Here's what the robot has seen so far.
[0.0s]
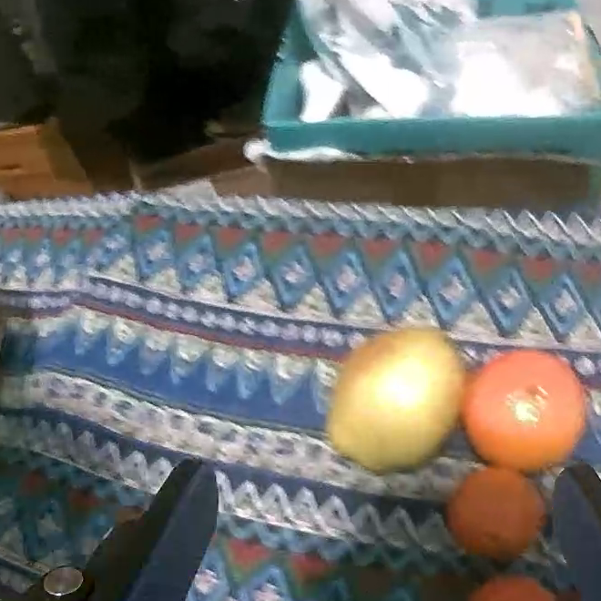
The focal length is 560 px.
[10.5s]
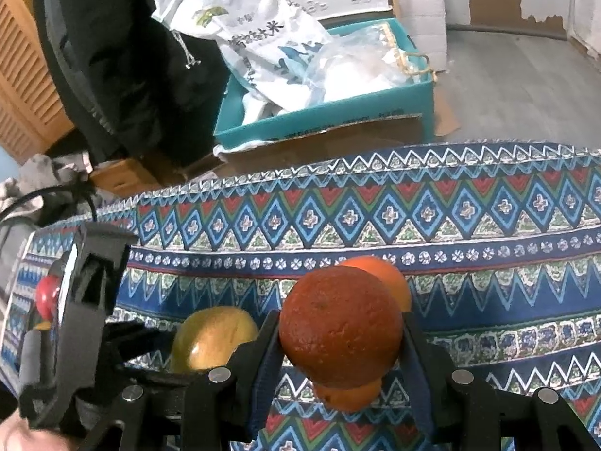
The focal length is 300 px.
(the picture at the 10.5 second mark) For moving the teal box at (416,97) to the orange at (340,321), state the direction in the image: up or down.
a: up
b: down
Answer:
b
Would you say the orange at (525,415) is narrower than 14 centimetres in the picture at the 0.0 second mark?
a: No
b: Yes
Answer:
b
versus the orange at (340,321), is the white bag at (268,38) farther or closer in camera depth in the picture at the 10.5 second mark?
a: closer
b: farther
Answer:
b
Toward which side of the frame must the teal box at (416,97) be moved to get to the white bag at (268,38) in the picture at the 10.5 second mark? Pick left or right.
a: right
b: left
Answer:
b
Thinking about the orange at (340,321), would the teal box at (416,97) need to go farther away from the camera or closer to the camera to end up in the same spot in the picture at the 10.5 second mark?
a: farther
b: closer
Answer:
b
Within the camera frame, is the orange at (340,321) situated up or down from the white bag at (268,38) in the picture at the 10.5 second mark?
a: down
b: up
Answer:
a
